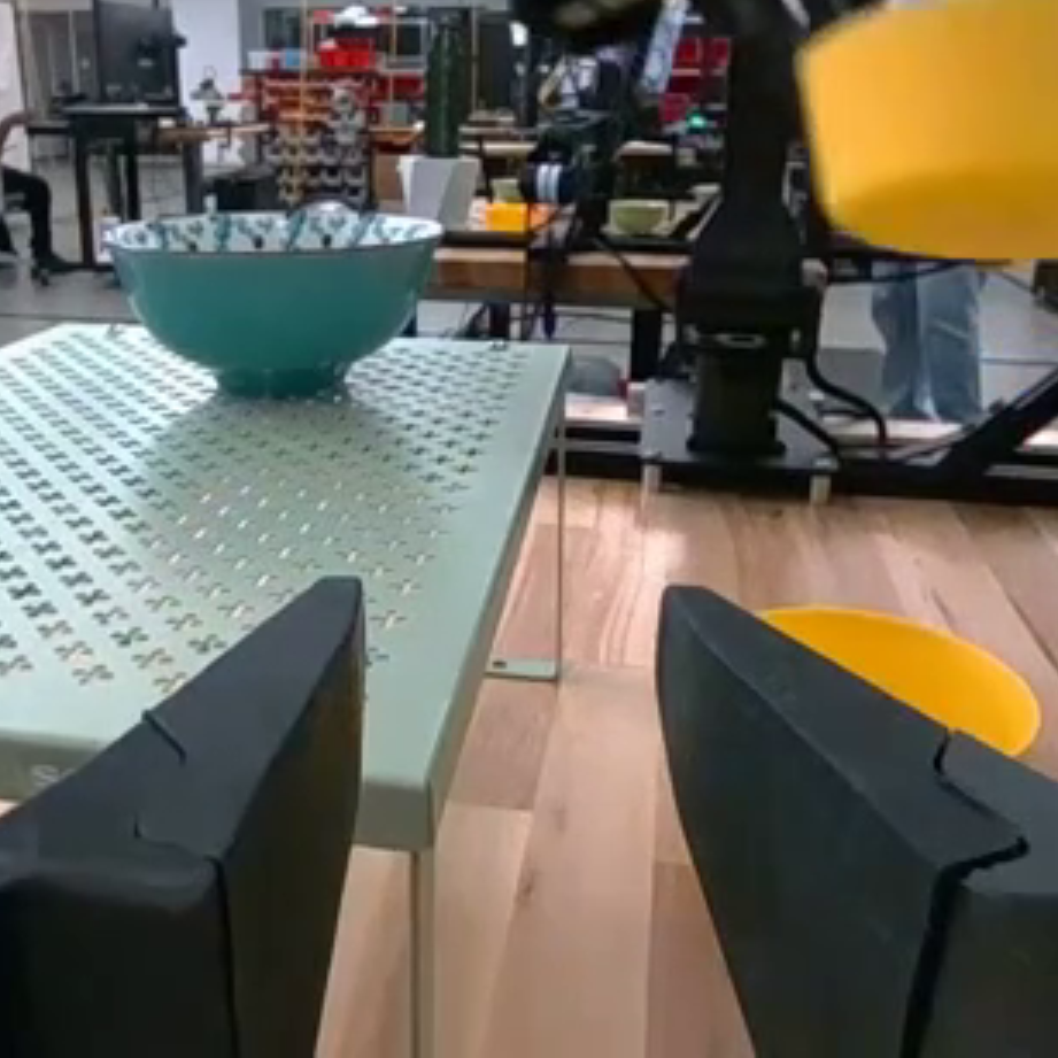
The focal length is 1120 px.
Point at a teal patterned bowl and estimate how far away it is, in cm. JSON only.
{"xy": [277, 294], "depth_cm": 37.0}
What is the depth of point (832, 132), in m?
0.304
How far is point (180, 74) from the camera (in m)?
4.768
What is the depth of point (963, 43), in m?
0.271
